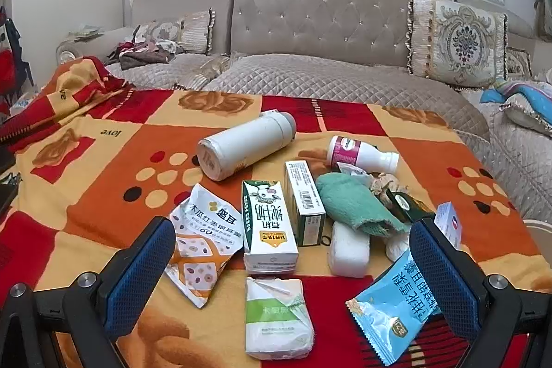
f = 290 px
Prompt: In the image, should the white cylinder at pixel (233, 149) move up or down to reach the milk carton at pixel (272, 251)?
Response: down

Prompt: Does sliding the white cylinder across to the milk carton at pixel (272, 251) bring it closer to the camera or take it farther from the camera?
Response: closer

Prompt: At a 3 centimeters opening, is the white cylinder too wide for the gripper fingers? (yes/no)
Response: yes

